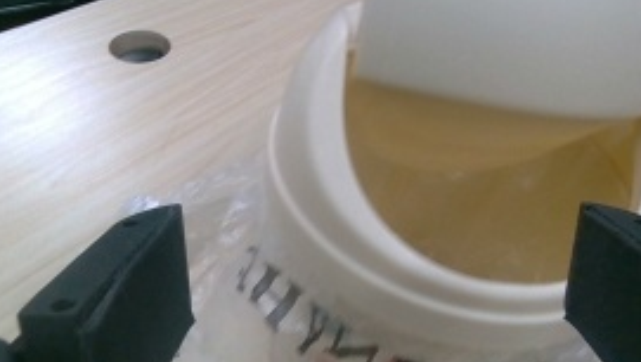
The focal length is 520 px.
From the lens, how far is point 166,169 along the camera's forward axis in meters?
0.345

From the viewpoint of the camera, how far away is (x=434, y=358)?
14.8cm

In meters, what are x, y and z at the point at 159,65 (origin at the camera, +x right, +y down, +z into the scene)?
(-0.131, -0.094, 0.423)

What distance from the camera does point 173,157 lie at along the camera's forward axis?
1.157ft

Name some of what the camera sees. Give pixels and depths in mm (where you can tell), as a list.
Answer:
- bin (467, 273)
- bag (230, 344): 196 mm

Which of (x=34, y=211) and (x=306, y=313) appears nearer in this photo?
(x=306, y=313)

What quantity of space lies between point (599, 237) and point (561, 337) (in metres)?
0.071

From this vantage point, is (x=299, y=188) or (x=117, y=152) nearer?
(x=299, y=188)

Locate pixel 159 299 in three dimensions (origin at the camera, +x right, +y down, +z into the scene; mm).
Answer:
(-26, 19, 84)

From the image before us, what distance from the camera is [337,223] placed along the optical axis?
141 mm

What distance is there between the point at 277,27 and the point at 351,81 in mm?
359

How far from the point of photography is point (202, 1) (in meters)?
0.501

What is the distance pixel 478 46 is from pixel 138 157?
0.271m

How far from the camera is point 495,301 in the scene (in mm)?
135

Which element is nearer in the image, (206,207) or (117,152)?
(206,207)

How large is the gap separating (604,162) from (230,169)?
223 millimetres

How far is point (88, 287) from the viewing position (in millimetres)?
70

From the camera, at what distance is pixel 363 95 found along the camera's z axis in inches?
6.01
